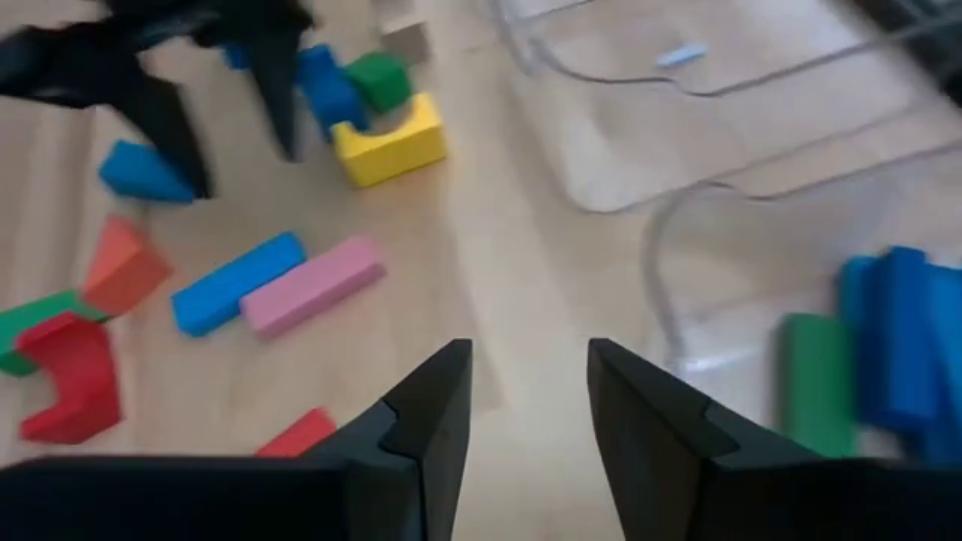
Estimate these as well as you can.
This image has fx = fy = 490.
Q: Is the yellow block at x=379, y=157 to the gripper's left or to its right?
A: left
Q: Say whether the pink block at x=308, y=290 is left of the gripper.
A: yes
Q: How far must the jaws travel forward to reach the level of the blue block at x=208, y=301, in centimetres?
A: 14.7 cm
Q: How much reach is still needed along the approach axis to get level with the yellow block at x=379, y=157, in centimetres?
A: 19.8 cm
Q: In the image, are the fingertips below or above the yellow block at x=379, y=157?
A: below
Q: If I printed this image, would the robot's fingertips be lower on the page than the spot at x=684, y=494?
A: no
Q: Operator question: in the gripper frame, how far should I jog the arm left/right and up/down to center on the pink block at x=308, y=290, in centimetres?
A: left by 10.5 cm / down by 4.6 cm
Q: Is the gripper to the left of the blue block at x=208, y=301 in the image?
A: no
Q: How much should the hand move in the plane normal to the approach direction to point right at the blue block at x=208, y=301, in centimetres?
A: left by 16.2 cm / down by 5.3 cm
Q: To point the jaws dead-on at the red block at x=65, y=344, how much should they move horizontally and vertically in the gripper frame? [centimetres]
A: left by 23.5 cm / down by 7.2 cm
